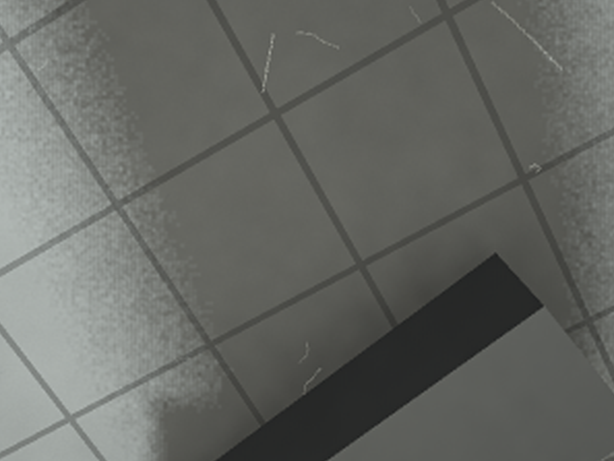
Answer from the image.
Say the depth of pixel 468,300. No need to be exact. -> 20 cm
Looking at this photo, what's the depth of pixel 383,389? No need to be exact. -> 20 cm
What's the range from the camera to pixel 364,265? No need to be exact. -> 21 cm
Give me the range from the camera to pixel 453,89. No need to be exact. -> 20 cm
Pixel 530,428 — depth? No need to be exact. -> 19 cm
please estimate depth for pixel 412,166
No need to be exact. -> 20 cm
